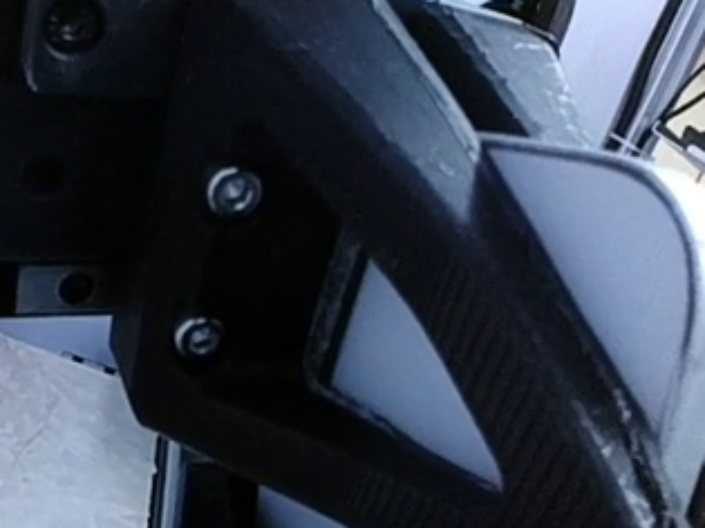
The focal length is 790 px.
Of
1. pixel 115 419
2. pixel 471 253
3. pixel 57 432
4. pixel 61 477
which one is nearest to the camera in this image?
pixel 471 253

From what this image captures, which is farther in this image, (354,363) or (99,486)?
(99,486)

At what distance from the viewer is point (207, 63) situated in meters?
0.088

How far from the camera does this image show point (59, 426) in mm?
515

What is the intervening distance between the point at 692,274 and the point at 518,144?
0.023 meters

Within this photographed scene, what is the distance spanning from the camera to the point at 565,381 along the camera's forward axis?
2.45 inches

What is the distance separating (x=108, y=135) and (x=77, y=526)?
392 mm

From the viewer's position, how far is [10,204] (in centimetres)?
9.8

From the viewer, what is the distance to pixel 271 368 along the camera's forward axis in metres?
0.102

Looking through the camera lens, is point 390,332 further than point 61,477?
No

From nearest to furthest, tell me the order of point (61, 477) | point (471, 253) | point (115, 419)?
point (471, 253) < point (61, 477) < point (115, 419)

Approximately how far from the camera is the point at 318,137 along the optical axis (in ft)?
0.257

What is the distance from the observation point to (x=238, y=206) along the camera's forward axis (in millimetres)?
91

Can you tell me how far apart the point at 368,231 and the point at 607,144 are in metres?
0.683

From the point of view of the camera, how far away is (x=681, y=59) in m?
0.672

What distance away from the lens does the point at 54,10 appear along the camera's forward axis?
86 mm

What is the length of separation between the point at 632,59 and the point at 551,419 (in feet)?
2.313

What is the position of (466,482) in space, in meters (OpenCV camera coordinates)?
(0.011, 0.021, 0.075)

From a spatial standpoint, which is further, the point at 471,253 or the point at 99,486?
the point at 99,486

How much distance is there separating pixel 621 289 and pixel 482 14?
5.3 cm

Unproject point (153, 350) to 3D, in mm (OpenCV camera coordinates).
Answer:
(-26, 11, 101)

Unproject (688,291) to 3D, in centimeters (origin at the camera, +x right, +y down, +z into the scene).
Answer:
(2.7, 0.2, 6.0)
